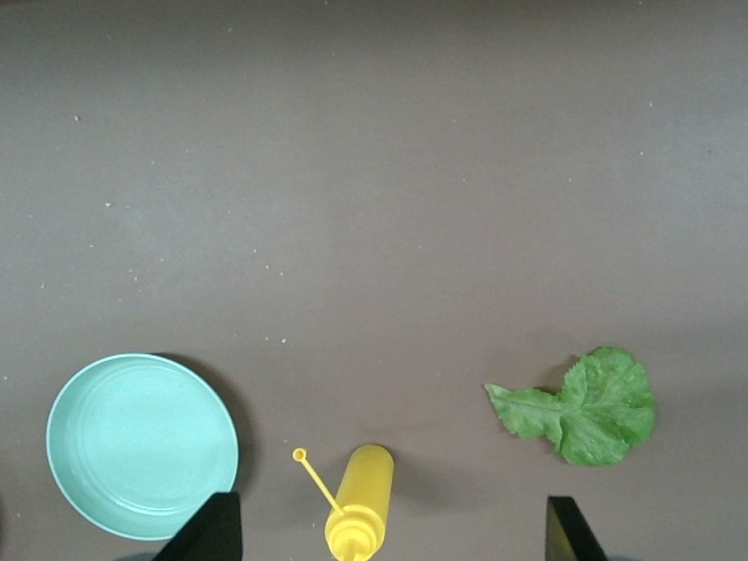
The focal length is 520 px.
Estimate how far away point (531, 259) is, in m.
0.52
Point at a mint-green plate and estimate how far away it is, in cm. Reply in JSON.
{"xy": [141, 434], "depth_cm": 54.6}
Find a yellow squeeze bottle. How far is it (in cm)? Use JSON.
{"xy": [356, 521], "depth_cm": 39.7}
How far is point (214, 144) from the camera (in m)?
0.51
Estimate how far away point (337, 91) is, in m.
0.50
